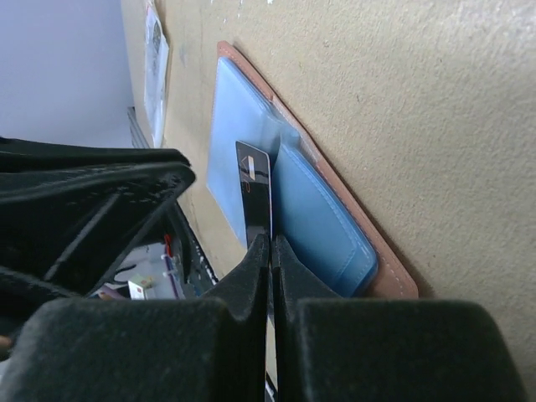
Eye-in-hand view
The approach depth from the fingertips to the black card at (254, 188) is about 1.0 in.
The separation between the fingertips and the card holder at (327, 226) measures 1.5 in.
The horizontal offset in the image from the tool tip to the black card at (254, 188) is 0.3 in to the left.
